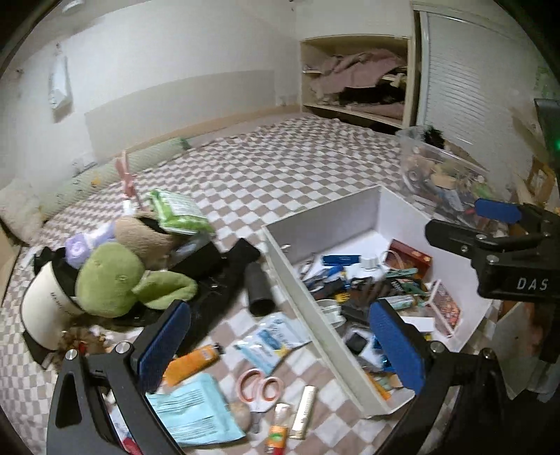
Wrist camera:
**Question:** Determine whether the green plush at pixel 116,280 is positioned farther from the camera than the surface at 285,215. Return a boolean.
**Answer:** false

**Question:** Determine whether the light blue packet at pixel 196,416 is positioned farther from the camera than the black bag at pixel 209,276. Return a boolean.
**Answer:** false

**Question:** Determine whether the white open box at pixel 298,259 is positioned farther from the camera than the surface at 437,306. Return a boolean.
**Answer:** true

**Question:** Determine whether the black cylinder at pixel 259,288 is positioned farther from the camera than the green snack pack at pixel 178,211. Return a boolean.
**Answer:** false

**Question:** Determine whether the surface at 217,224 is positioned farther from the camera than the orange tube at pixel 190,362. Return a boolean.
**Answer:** true

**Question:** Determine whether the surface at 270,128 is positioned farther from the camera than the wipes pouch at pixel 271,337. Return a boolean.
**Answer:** true

